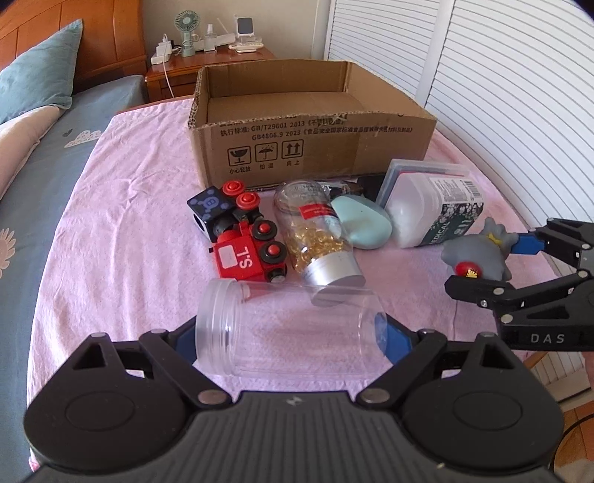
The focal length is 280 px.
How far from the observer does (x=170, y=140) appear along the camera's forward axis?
32.4 cm

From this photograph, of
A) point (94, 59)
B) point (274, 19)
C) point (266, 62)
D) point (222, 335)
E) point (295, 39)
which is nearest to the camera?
point (222, 335)

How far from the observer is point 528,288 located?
11.7 centimetres

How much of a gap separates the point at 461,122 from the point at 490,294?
586 mm

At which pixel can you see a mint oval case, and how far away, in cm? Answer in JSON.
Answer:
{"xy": [366, 227], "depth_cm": 22.2}

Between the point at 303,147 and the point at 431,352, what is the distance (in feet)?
0.690

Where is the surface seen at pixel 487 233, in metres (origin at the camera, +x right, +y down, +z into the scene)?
(0.159, -0.014, 0.187)

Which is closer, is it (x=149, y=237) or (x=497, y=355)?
(x=497, y=355)

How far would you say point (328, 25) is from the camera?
1003 mm

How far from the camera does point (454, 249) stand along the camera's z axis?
0.605 ft

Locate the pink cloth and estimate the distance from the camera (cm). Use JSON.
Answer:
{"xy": [130, 223], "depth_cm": 23.6}

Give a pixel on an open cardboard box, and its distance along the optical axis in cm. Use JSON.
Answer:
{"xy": [312, 123], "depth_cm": 22.3}

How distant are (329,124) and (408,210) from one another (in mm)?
102

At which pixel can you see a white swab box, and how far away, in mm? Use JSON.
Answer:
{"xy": [434, 208], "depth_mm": 191}

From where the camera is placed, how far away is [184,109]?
38.5cm

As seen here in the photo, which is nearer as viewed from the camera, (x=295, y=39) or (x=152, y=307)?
(x=152, y=307)

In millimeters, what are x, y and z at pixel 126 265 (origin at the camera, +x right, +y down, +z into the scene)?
(-145, 13, 207)

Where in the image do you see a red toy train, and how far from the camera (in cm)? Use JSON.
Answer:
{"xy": [247, 242], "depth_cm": 19.4}

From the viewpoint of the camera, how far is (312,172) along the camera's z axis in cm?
26.8

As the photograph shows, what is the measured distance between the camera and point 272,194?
266 millimetres

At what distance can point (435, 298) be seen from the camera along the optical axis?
0.204m

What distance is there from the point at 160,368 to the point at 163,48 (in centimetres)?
116.7

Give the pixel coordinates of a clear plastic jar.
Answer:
[290,331]
